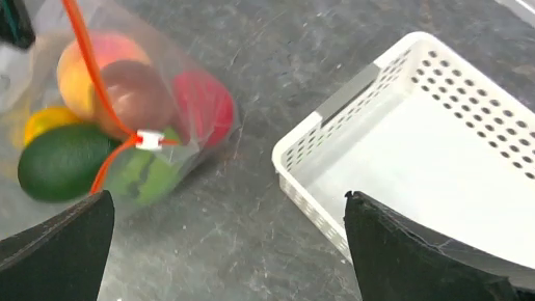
* **left or right from the gripper to the perforated white basket @ 421,134:** right
* **the perforated white basket @ 421,134 ahead of fingertips along the gripper's axis:** 21.3 cm
